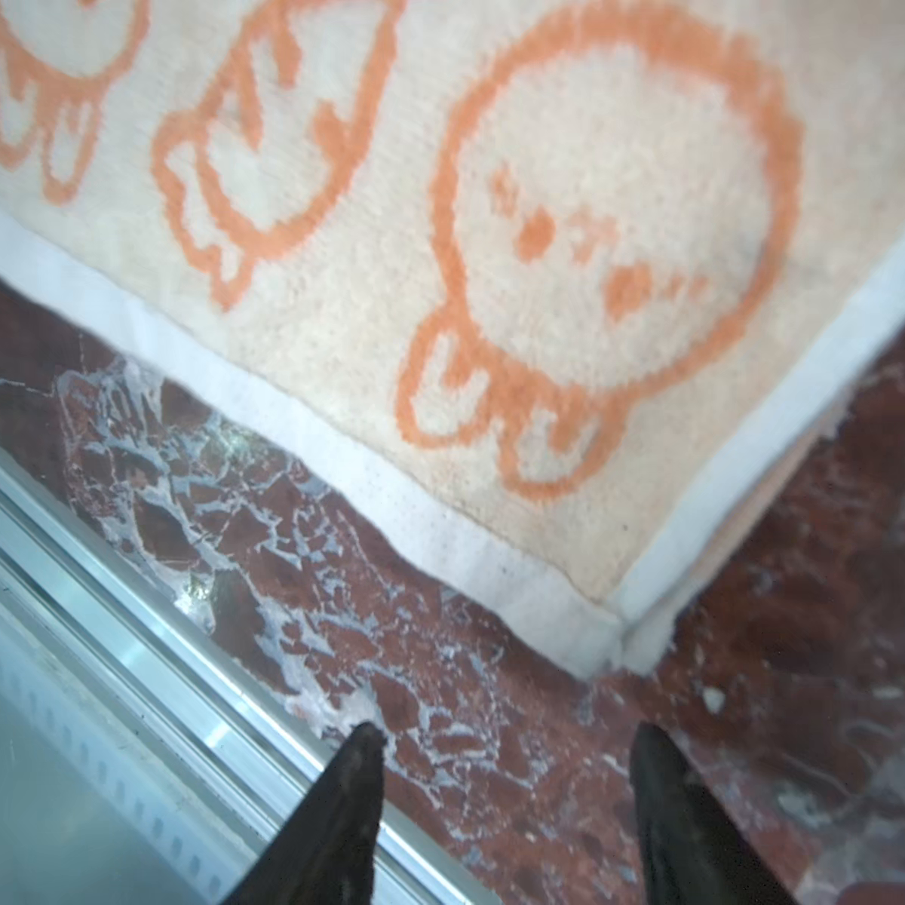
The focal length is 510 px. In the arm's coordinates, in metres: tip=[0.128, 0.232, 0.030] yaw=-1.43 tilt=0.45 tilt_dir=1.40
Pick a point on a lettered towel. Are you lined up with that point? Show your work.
Lettered towel: at (532, 253)
Where the gripper would land: (534, 671)
Offset right in the image ≈ 0.001 m
Offset up in the image ≈ 0.081 m
Image right, in the arm's axes = (cos(yaw), sin(yaw)) = (cos(-1.43), sin(-1.43)) = (0.140, -0.990)
Image up, in the arm's axes = (-sin(yaw), cos(yaw)) = (0.990, 0.140)
Move = offset right × image right + offset up × image up = 0.001 × (0.140, -0.990) + 0.081 × (0.990, 0.140) = (0.080, 0.010) m
Target = tip + move = (0.128, 0.232) + (0.080, 0.010) = (0.208, 0.242) m
Distance to move = √(0.080² + 0.010²) = 0.081 m
Lined up (within 0.02 m)? 0.081 ≥ 0.02, so no
